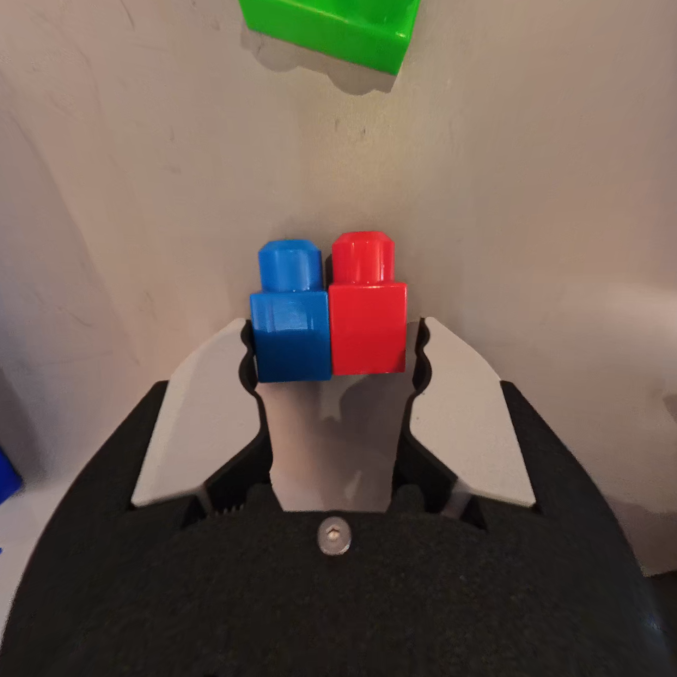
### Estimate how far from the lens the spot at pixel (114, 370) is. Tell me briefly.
Seen from the camera, the spot at pixel (114, 370) lies at a depth of 14.9 centimeters.

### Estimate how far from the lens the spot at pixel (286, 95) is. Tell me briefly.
Seen from the camera, the spot at pixel (286, 95) lies at a depth of 12.0 centimeters.

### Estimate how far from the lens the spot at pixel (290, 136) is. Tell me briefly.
Seen from the camera, the spot at pixel (290, 136) lies at a depth of 12.4 centimeters.

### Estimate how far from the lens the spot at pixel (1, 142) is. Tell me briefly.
Seen from the camera, the spot at pixel (1, 142) lies at a depth of 12.0 centimeters.

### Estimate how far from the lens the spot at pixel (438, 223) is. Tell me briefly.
Seen from the camera, the spot at pixel (438, 223) lies at a depth of 13.6 centimeters.

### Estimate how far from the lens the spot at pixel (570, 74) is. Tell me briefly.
Seen from the camera, the spot at pixel (570, 74) lies at a depth of 12.2 centimeters.

